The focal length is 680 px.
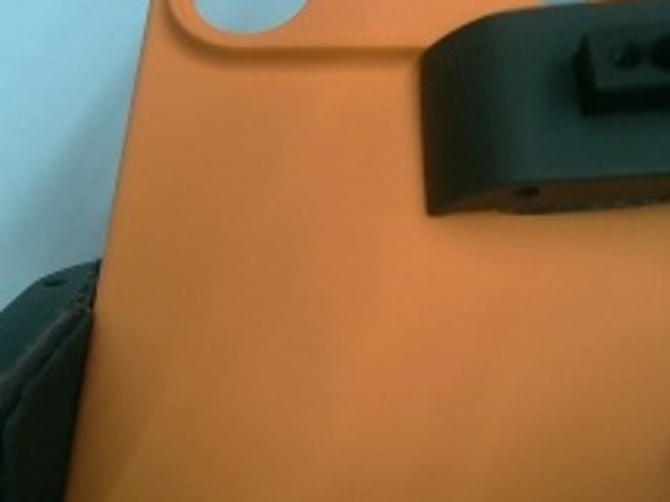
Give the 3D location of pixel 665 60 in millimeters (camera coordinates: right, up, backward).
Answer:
(36, 21, -74)

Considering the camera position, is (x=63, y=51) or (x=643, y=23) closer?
(x=643, y=23)

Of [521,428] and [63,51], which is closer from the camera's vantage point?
[521,428]

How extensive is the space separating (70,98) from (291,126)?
0.418ft

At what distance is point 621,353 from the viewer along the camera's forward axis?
0.072 m

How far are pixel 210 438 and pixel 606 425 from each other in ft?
0.133

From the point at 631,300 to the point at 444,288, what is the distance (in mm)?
21

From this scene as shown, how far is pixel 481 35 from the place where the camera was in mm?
80

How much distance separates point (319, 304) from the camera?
0.073 meters

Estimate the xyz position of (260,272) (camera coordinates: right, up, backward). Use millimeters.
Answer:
(-8, -2, -75)

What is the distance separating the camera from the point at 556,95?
0.248 ft

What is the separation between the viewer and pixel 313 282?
0.244ft

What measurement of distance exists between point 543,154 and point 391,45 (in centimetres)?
2.2

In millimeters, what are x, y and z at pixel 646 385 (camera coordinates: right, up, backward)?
(33, -14, -71)

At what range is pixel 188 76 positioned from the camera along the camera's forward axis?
0.082 metres

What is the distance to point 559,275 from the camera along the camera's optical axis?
7.6 centimetres

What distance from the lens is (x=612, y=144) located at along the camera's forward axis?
0.242 ft

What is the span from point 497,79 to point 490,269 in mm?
22

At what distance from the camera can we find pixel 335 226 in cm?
7.6
